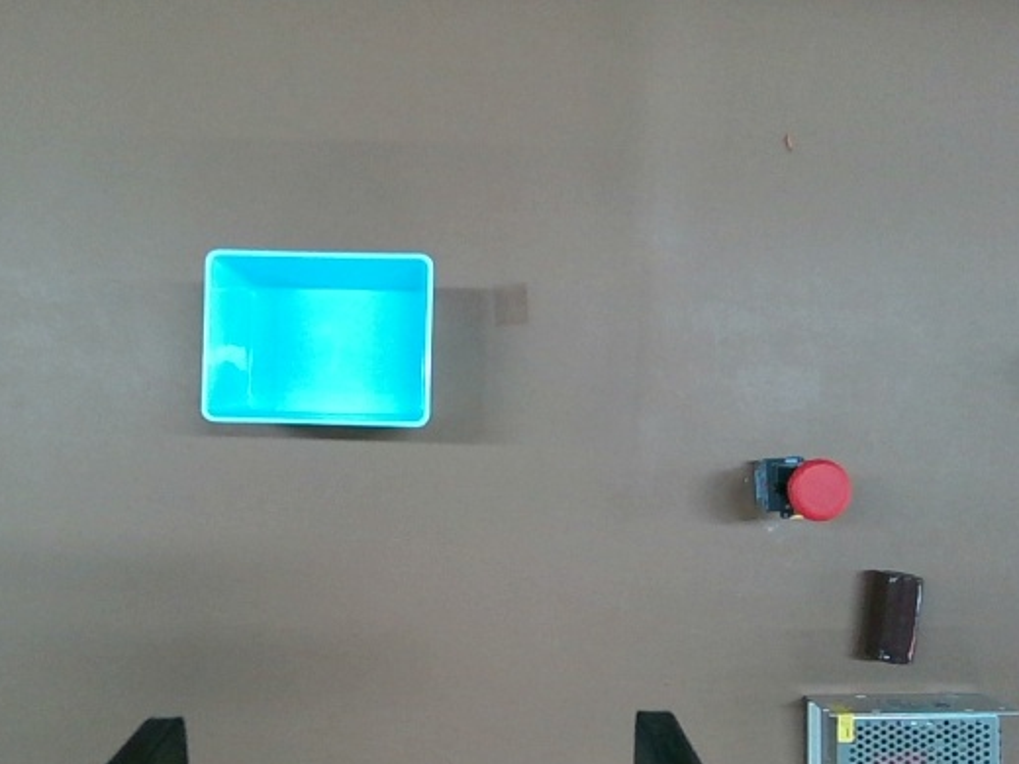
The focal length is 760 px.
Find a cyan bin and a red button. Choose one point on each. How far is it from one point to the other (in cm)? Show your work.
Cyan bin: pixel (318, 259), depth ≈ 49.8 cm
Red button: pixel (802, 490), depth ≈ 47.2 cm
Offset across the image ≈ 34.1 cm
Depth offset = 49.8 - 47.2 = 2.6 cm
Straight-line distance = √(offset across the image² + depth offset²) = √(34.1² + 2.6²) = 34.2 cm
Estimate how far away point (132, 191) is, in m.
0.548
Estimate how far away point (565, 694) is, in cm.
55.3
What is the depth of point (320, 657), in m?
0.555
